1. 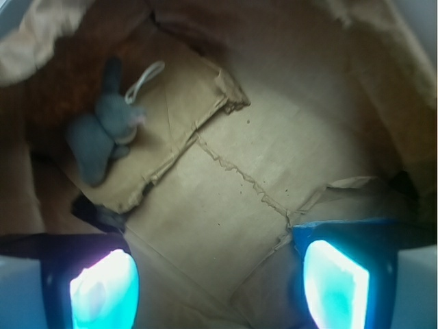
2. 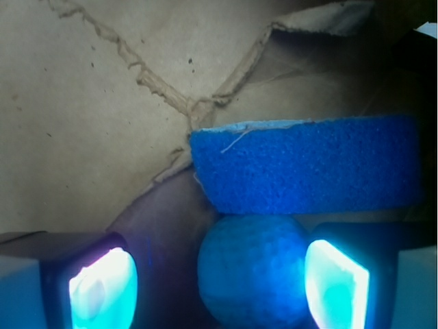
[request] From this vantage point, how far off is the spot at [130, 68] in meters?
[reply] roughly 0.082 m
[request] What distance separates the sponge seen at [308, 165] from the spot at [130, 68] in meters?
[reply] roughly 0.070 m
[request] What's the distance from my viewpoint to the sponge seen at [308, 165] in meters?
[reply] roughly 0.066 m
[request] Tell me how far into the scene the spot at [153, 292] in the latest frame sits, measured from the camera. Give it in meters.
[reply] roughly 0.090 m
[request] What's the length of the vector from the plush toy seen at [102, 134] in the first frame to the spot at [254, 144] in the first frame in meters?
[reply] roughly 0.116 m
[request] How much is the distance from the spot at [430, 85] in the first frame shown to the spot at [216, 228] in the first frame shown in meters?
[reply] roughly 0.156 m
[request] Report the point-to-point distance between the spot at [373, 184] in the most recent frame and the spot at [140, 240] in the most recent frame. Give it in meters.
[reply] roughly 0.083 m
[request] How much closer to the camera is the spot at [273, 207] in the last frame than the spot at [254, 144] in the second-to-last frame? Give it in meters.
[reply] 0.117 m
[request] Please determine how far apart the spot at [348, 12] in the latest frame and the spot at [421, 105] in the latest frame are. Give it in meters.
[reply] roughly 0.053 m
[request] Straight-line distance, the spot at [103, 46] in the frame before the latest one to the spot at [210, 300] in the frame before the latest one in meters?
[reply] roughly 0.217 m
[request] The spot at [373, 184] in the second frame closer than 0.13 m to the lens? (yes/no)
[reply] yes
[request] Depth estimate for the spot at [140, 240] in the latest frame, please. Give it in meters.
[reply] roughly 0.087 m
